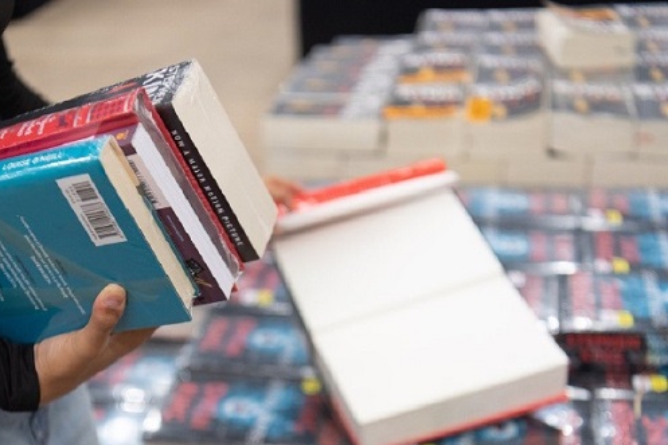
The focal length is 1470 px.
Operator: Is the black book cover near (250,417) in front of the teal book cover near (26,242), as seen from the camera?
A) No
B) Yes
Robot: A) No
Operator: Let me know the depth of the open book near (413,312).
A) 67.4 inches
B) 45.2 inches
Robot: B) 45.2 inches
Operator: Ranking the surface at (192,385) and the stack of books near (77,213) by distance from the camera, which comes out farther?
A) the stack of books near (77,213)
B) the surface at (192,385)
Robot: B) the surface at (192,385)
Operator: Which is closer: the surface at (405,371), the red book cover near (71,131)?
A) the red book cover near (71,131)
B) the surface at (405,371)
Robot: A) the red book cover near (71,131)
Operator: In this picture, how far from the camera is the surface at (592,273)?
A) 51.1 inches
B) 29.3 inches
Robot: A) 51.1 inches
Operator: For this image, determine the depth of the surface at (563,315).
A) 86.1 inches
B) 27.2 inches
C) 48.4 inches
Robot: C) 48.4 inches
